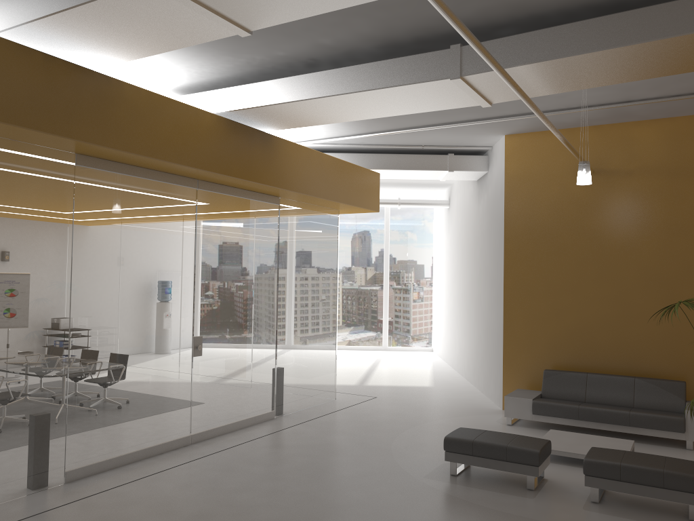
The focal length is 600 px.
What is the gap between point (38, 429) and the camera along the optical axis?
5.70 m

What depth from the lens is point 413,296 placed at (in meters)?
17.9

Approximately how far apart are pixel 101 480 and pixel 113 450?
44 cm

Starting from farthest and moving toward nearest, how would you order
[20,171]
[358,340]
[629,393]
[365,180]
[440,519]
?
[358,340] > [365,180] > [629,393] > [20,171] > [440,519]

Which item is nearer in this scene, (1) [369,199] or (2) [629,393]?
(2) [629,393]

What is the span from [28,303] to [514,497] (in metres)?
4.95

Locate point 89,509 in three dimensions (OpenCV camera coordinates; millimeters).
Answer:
(-2262, 2190, 5285)

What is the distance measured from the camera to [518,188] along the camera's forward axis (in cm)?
978

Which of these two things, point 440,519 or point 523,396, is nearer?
point 440,519

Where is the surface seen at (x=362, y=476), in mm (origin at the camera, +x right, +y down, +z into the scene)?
(167, 2269, 6318)

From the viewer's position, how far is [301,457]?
6953mm

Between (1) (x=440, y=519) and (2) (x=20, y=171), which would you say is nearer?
(1) (x=440, y=519)

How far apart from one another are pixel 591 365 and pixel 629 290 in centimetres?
127

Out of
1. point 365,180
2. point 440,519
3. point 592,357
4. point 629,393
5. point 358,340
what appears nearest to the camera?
point 440,519

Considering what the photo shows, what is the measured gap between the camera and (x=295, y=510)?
5.35 meters

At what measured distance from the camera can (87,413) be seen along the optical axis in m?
6.16

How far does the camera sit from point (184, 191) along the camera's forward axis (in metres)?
7.34

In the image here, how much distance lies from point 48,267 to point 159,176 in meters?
1.74

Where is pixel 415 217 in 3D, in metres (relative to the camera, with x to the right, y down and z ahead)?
(2.06, -1.29, 17.98)

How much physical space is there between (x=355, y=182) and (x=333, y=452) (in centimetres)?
458

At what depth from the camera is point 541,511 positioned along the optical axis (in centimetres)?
544

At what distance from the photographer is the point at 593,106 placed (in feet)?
26.9

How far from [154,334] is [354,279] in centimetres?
1126
